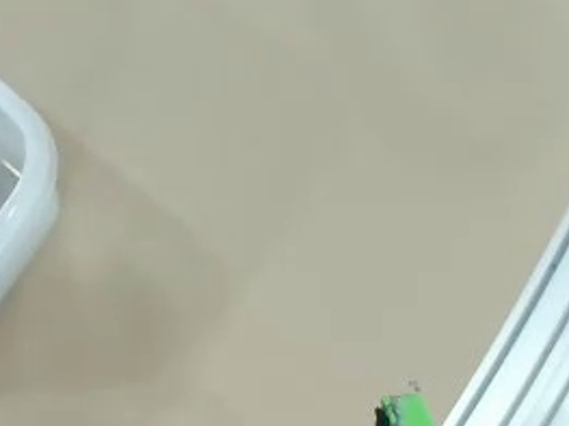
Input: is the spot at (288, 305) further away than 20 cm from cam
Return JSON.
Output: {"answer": true}
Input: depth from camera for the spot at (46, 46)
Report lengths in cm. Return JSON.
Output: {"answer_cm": 46.4}
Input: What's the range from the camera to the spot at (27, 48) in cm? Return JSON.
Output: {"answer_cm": 46.3}
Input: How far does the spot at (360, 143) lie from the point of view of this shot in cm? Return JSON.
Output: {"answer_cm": 45.9}
